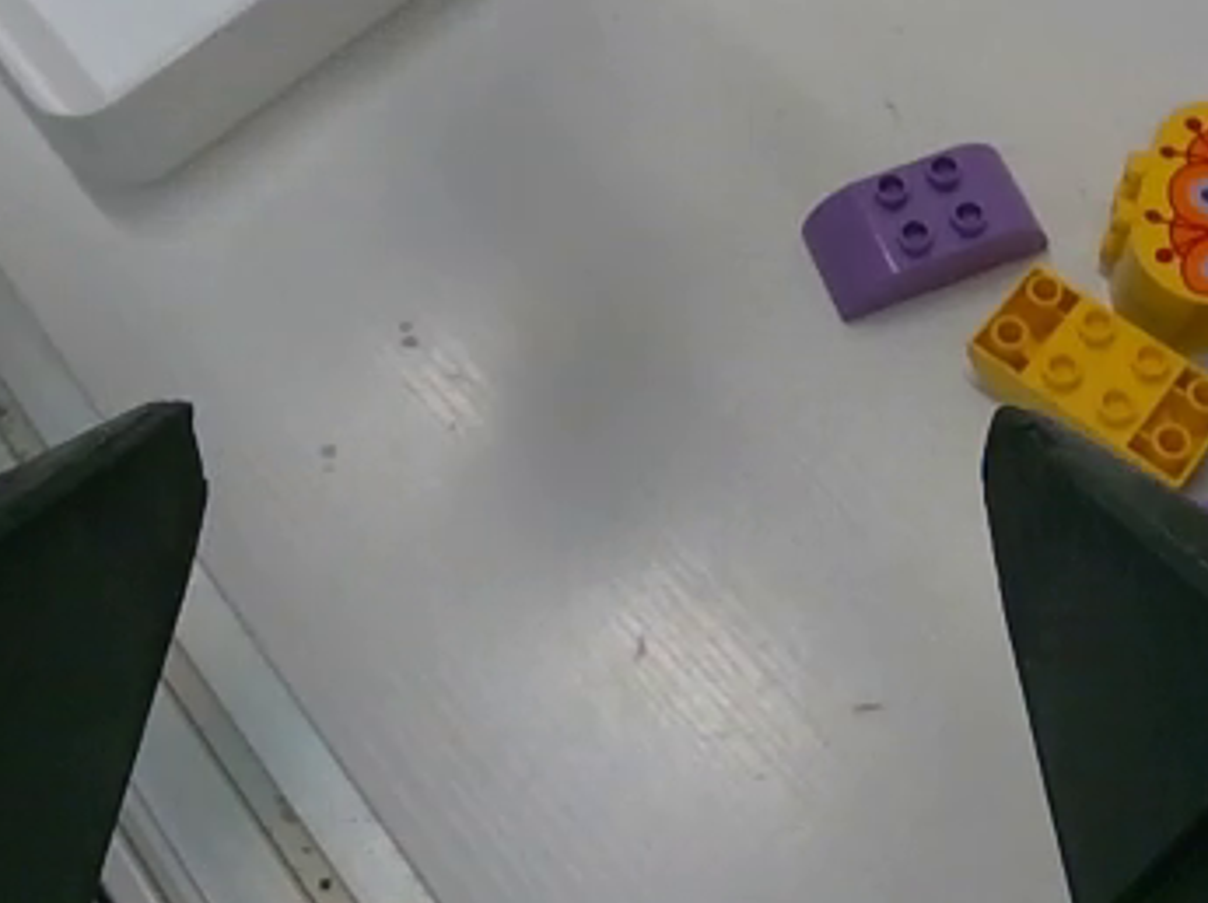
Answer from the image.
With fingers that open to 1 cm, is the purple brick at (901, 232) too wide for the gripper to close around it? -> Yes
Should the yellow lego brick at (1055, 355) be moved right or left so that it lands in the horizontal middle of the photo? -> Left
To be centred horizontally in the shot, must the purple brick at (901, 232) move to the right or to the left? -> Left
